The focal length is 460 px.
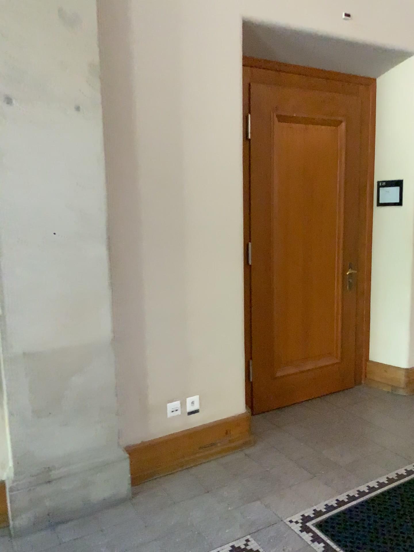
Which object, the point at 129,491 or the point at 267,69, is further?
the point at 267,69

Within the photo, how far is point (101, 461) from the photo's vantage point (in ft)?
7.98

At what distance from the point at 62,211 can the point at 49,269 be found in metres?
0.29

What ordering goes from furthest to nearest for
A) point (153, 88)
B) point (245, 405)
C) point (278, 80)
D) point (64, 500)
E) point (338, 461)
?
point (278, 80)
point (245, 405)
point (338, 461)
point (153, 88)
point (64, 500)

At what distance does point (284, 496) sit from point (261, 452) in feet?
1.43

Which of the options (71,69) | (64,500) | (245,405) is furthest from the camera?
(245,405)

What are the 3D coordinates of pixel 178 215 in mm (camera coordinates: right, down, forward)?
(-156, -313, 2668)

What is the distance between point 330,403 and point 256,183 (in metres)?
1.81

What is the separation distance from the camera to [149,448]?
2.70 metres

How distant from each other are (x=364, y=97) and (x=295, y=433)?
259cm

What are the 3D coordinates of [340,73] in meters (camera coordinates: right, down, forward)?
(1.02, -1.50, 3.53)

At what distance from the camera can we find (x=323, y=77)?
3471 millimetres

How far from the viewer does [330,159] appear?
359 centimetres

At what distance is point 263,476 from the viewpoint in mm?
2678

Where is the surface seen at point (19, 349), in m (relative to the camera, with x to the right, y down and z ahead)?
(-0.88, 0.38, 2.19)

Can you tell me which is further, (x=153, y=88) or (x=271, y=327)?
(x=271, y=327)

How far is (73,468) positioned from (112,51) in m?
2.14

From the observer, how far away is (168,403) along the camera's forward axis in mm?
2760

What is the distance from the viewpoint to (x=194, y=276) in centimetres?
276

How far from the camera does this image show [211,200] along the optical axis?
2.75 meters

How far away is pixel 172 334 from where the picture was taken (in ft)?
8.95

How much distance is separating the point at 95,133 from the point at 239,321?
4.63 ft

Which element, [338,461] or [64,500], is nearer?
[64,500]
